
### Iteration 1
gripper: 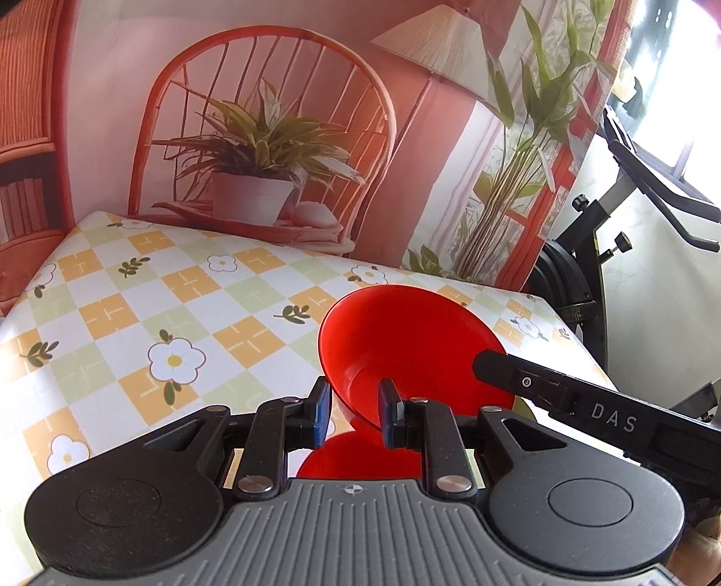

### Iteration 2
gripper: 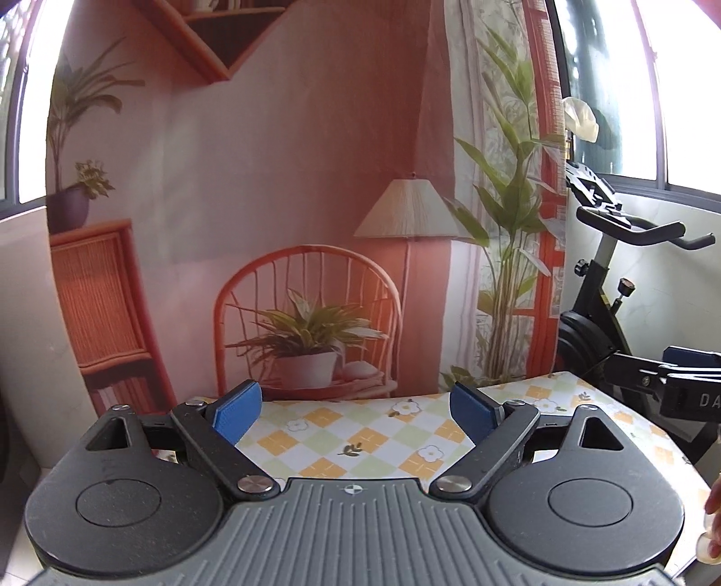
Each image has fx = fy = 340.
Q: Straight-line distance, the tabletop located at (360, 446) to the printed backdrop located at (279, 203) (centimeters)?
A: 46.8 centimeters
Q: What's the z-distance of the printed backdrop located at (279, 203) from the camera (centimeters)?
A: 60.3 centimeters
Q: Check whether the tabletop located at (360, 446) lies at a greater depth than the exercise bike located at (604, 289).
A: No
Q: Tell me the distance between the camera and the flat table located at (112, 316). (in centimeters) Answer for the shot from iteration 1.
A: 29.3 centimeters
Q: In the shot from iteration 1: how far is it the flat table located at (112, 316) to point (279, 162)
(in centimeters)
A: 35.1 centimeters
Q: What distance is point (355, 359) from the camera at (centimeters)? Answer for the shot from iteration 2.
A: 79.1 centimeters
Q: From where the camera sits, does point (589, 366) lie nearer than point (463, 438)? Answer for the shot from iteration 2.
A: No
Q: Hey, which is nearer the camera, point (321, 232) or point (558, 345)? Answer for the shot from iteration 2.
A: Point (321, 232)
